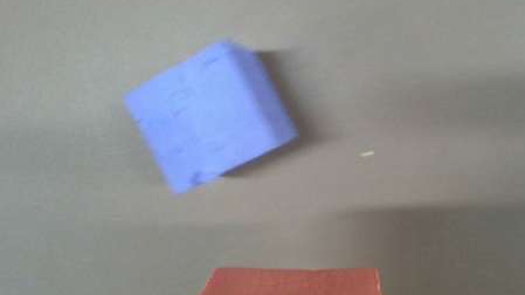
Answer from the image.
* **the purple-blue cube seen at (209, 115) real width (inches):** 3
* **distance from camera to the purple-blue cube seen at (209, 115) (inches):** 9
